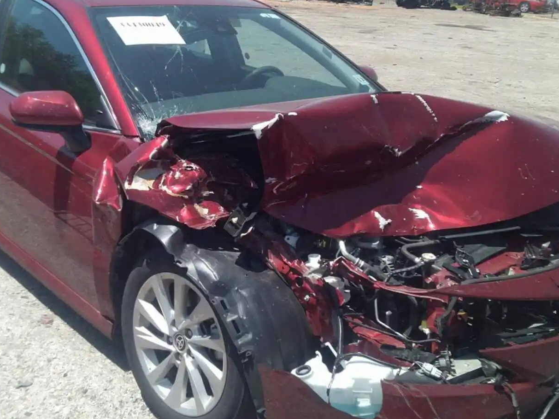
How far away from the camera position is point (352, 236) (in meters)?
2.36

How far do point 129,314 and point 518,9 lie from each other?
34.0 metres

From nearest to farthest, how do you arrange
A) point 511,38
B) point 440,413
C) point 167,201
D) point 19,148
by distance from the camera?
point 440,413
point 167,201
point 19,148
point 511,38

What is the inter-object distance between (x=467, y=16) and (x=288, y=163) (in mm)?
30579

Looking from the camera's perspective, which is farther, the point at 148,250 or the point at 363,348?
the point at 148,250

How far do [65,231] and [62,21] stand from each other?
1040mm

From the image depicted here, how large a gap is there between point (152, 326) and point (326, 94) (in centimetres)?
156

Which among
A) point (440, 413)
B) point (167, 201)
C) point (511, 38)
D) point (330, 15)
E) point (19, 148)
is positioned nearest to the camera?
point (440, 413)

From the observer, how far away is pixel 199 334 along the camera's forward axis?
2.47 meters

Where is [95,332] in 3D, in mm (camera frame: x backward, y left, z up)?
(-3350, 942, -630)

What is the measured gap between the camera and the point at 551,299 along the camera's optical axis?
215 centimetres

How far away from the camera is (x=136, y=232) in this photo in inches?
101

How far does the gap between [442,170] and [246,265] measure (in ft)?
2.95

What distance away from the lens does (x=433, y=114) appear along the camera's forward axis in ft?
9.09

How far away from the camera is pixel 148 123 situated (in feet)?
9.10

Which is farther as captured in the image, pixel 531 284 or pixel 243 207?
pixel 243 207

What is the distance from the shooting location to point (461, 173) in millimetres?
2607

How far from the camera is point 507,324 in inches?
85.7

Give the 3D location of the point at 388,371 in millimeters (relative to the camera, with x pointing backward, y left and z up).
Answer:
(-2005, -328, -488)

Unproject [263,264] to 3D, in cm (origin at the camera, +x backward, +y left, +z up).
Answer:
(-236, 6, -20)

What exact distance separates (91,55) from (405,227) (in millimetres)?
1645

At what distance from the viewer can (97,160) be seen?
2.77m

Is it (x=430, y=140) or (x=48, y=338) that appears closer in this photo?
(x=430, y=140)
